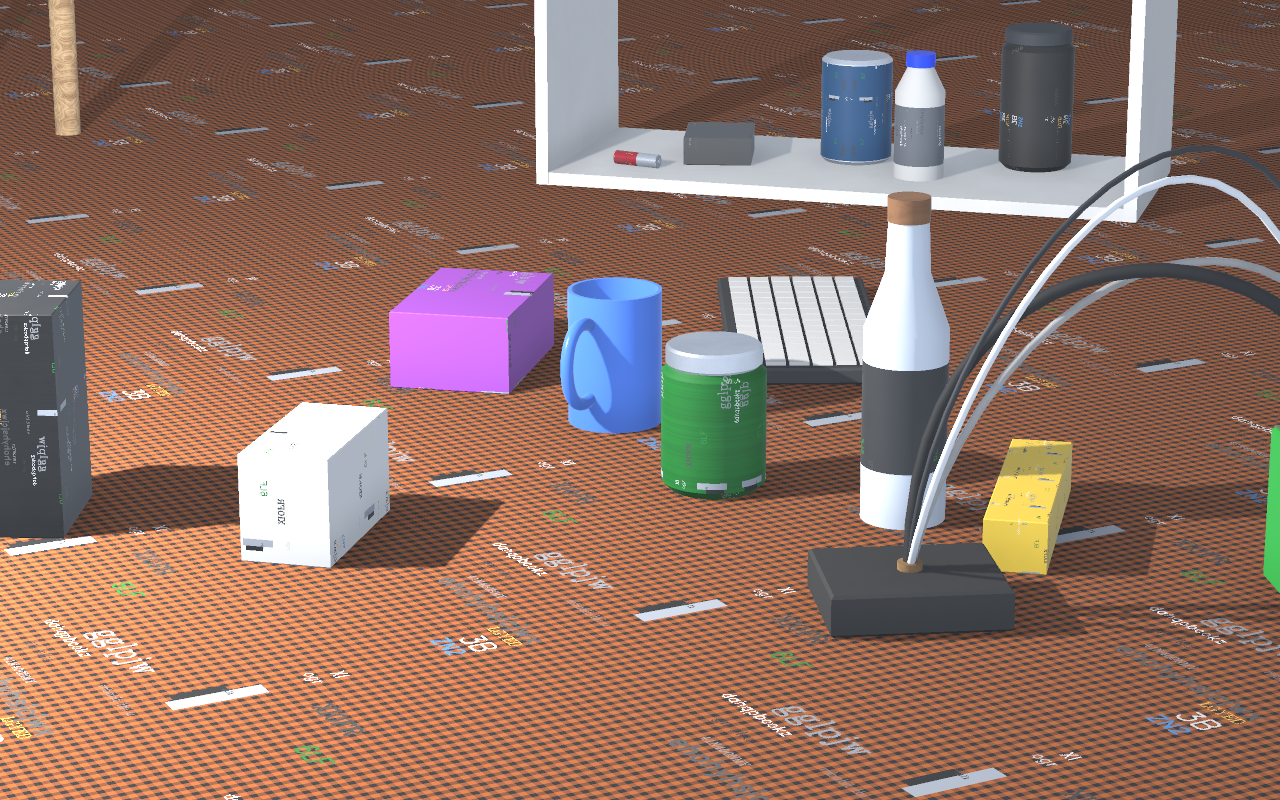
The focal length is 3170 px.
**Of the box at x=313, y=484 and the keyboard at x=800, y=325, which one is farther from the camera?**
keyboard

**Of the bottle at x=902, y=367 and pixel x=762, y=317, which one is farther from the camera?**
pixel x=762, y=317

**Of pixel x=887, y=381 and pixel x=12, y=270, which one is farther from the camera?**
pixel x=12, y=270

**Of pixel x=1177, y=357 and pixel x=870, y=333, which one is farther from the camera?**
pixel x=1177, y=357

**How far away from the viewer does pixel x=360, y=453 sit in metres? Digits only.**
2.2

